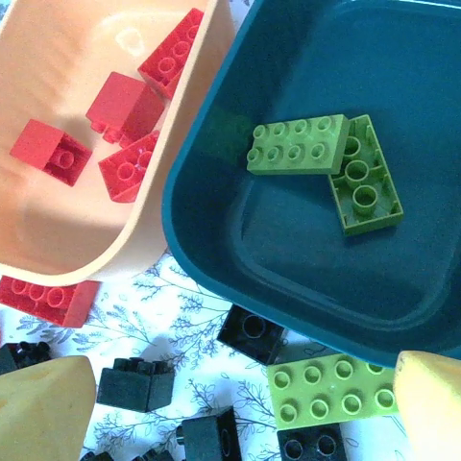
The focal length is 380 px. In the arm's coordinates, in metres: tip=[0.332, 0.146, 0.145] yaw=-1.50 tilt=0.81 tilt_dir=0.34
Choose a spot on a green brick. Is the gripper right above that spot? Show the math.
Green brick: at (338, 388)
Where the gripper would land: (299, 366)
Error right in the image ≈ 0.018 m
Error up in the image ≈ -0.011 m
Image right, in the arm's axes = (cos(yaw), sin(yaw)) = (cos(-1.50), sin(-1.50)) = (0.071, -0.997)
Image up, in the arm's axes = (-sin(yaw), cos(yaw)) = (0.997, 0.071)
Move = error right · image right + error up · image up = 0.018 · (0.071, -0.997) + (-0.011) · (0.997, 0.071) = (-0.010, -0.019) m
Target = tip + move = (0.332, 0.146) + (-0.010, -0.019) = (0.322, 0.127) m
Distance to move = √((-0.010)² + (-0.019)²) = 0.021 m
Lined up (within 0.02 m)? 0.021 ≥ 0.02, so no
